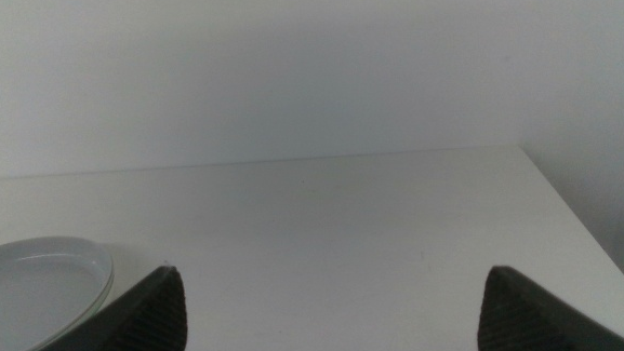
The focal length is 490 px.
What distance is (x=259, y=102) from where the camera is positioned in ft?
2.032

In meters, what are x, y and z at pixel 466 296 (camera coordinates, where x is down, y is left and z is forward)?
(0.094, -0.120, 0.385)

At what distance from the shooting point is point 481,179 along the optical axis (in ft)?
1.850

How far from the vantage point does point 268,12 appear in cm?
57.0

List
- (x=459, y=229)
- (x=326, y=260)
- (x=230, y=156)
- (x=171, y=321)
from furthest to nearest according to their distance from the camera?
1. (x=230, y=156)
2. (x=459, y=229)
3. (x=326, y=260)
4. (x=171, y=321)

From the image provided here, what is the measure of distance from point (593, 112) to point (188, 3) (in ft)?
1.660

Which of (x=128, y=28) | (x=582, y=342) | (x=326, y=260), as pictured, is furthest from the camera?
(x=128, y=28)

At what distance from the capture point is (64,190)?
2.062 ft

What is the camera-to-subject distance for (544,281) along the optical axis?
395 millimetres

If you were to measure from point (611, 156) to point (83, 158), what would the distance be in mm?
695

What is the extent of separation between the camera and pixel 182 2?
56.9cm

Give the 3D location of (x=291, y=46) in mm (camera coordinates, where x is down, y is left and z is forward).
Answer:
(-155, 25, 588)

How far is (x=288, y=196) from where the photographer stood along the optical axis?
56.2cm

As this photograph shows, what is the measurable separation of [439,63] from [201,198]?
1.072 feet

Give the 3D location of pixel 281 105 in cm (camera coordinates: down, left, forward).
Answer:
(-9.0, 3.9, 62.1)

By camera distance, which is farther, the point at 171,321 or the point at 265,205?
the point at 265,205

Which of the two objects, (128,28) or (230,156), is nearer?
(128,28)

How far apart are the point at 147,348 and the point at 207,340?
11.25 inches

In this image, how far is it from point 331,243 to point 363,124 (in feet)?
0.703

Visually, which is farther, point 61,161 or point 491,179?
point 61,161

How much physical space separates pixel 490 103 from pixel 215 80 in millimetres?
342

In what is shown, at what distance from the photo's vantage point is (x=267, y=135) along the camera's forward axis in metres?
0.640

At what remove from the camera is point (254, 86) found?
24.05 inches
